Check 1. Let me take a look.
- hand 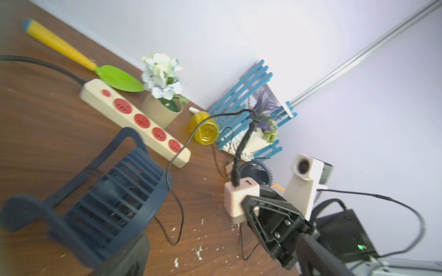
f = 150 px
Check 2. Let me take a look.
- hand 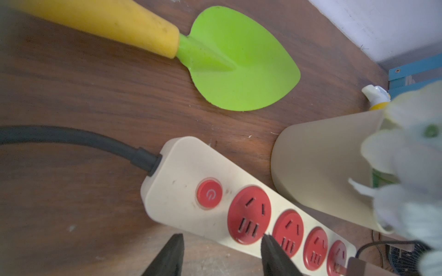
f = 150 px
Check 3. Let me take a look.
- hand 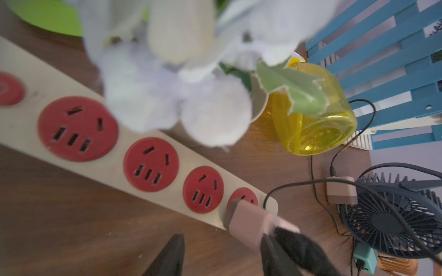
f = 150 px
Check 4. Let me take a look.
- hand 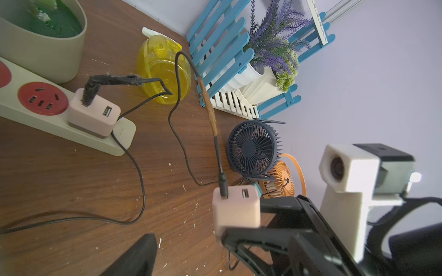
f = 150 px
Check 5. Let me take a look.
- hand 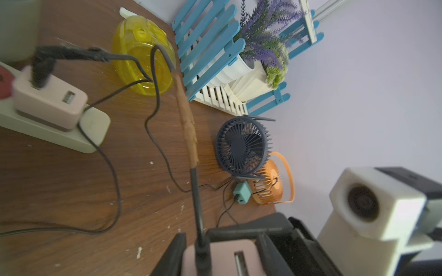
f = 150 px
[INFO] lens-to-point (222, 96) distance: 48.9 cm.
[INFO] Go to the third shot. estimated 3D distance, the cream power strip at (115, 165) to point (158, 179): 3.1 cm.
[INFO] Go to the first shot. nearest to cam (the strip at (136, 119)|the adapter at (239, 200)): The adapter.
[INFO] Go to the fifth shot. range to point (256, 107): 65.2 cm.
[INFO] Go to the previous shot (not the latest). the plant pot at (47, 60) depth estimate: 17.6 cm.
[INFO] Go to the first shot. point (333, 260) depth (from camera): 7.0 cm.
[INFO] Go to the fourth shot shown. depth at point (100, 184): 22.1 cm.
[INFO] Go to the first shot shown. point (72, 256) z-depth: 20.1 cm.
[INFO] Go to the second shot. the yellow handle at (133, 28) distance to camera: 8.5 cm.
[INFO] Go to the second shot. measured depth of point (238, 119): 14.5 cm.
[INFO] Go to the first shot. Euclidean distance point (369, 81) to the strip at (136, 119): 95.2 cm.
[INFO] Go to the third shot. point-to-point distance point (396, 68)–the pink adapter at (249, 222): 30.1 cm.
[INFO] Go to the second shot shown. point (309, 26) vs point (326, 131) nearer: Point (326, 131).
